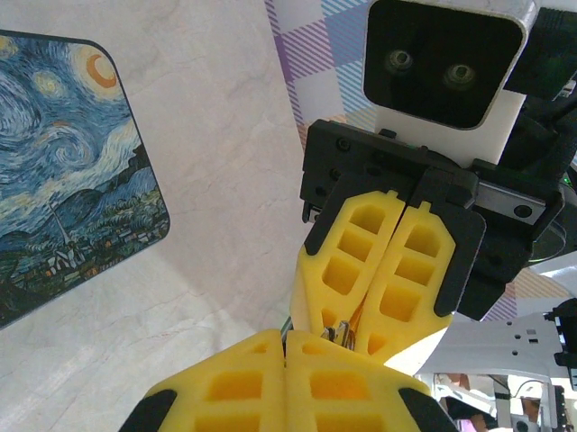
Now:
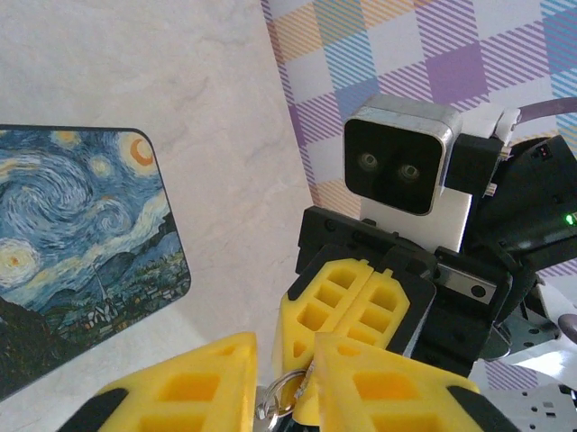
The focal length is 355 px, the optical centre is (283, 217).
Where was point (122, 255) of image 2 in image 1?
[85, 192]
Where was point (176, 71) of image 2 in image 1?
out of view
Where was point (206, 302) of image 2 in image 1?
[190, 247]
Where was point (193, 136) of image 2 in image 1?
[167, 63]
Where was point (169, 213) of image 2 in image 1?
[141, 146]
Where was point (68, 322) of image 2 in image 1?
[24, 269]
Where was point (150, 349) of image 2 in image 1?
[131, 297]
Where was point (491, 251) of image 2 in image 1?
moved
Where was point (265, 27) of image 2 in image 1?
out of view
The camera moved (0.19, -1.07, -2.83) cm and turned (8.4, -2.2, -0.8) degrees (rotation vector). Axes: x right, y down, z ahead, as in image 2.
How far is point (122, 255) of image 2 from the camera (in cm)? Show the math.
Same point in image 1: (85, 192)
Lens distortion: small
With the camera's turn undone = (85, 192) rotated by (-8.4, 2.2, 0.8) degrees = (103, 242)
Parallax in x = 103 - 122 = -19 px
Pixels from centre = 103 - 283 = -180 px
Depth = (focal length * move right - pixels from centre * move ahead) / parallax = (355 * 0.19 - (-180) * (-2.83)) / (-19) = (67.45 - 509.4) / (-19) = -441.95 / (-19) = 23.3 cm
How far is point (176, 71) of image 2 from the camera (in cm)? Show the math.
Same point in image 1: out of view, so can't triangulate
Estimated depth ≈ 41.6 cm
